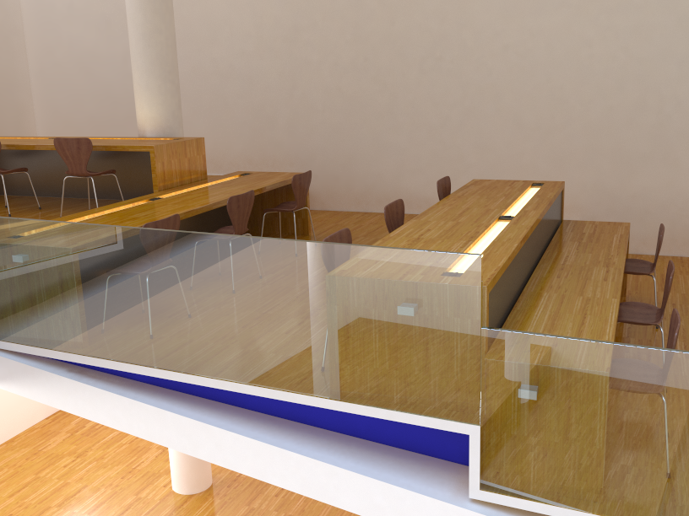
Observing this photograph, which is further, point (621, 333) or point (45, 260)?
point (621, 333)

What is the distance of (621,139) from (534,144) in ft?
2.72

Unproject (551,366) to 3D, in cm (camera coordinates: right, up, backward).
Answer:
(85, -45, -307)

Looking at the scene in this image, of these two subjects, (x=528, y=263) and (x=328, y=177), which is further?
(x=328, y=177)

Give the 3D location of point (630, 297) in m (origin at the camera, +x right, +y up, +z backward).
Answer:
(2.31, -0.32, -6.01)

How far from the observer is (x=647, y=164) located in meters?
7.13

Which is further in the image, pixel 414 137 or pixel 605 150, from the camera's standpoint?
pixel 414 137

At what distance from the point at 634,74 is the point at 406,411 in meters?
4.96

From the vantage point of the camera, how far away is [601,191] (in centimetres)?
735

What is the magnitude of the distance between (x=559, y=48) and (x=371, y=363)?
491 cm

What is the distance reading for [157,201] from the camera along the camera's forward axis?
576cm

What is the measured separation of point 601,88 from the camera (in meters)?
7.12

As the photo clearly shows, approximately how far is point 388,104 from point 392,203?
3372 mm

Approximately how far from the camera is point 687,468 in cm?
291

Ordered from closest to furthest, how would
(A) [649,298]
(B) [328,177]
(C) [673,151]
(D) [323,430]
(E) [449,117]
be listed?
(D) [323,430] < (A) [649,298] < (C) [673,151] < (E) [449,117] < (B) [328,177]

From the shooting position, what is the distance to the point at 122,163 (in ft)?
23.7

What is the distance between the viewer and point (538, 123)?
7424 millimetres

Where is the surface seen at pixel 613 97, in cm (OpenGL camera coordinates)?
(258, 154, -710)

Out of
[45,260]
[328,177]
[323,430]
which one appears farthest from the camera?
[328,177]

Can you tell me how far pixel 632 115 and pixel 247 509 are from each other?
546 centimetres

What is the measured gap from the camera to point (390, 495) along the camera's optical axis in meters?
3.50

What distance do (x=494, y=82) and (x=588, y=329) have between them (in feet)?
14.6

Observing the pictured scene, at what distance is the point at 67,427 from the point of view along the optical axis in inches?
393
